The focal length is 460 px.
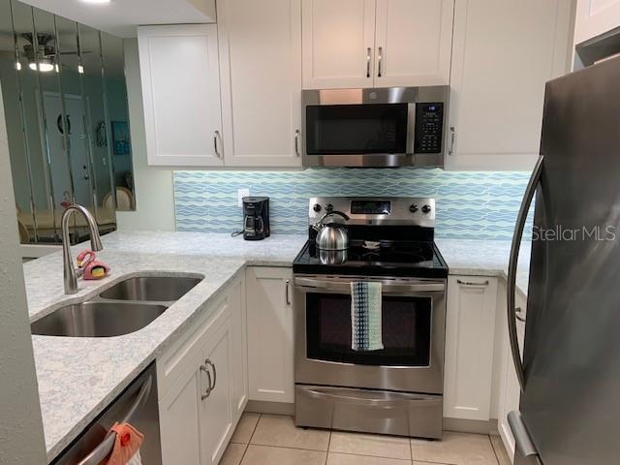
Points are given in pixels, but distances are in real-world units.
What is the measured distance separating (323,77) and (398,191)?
81cm

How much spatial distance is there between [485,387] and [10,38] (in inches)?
138

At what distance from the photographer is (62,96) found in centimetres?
305

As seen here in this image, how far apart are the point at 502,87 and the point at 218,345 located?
185 cm

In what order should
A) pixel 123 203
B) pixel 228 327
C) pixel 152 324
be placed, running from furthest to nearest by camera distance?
pixel 123 203 > pixel 228 327 > pixel 152 324

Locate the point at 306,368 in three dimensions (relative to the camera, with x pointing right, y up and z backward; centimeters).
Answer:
(-2, -72, -241)

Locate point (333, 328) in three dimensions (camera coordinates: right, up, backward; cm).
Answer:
(12, -49, -234)

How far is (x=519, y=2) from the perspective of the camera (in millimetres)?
2189

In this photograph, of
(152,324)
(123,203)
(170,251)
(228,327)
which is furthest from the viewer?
(123,203)

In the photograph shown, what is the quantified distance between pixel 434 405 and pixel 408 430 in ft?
0.66

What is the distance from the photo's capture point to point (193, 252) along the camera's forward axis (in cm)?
253

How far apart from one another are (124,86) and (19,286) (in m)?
2.60

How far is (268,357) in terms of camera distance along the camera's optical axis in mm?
2480

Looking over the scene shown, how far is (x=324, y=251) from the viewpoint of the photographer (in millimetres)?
2455

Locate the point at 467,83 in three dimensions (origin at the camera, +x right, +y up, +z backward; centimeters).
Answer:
(79, 75, -229)

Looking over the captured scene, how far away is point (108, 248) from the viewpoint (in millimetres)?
2635

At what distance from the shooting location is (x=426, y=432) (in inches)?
93.2

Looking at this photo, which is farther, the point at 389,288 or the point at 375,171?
the point at 375,171

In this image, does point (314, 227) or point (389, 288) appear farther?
point (314, 227)

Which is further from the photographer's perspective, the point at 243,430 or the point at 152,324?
the point at 243,430

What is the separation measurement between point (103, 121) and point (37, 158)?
0.53 metres

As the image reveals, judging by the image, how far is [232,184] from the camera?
2914 millimetres

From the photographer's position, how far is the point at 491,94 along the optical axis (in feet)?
7.52
